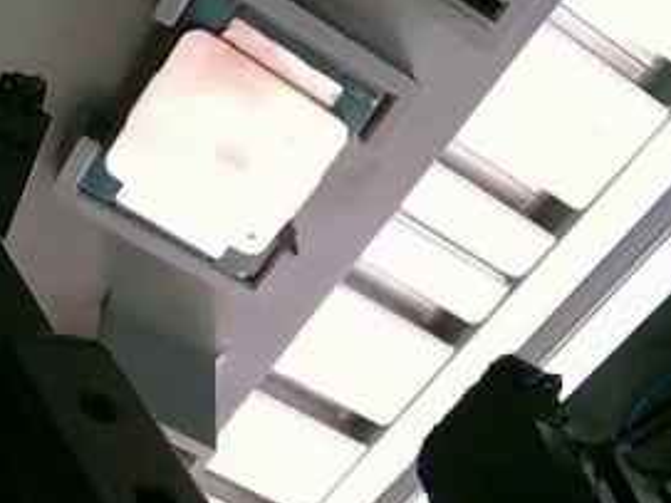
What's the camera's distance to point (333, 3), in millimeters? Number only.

218

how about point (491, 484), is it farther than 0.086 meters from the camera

Yes.

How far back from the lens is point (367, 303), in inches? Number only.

10.4

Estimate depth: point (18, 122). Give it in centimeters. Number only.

12.7

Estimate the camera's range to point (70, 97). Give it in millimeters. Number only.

220

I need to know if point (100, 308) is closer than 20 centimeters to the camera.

No.

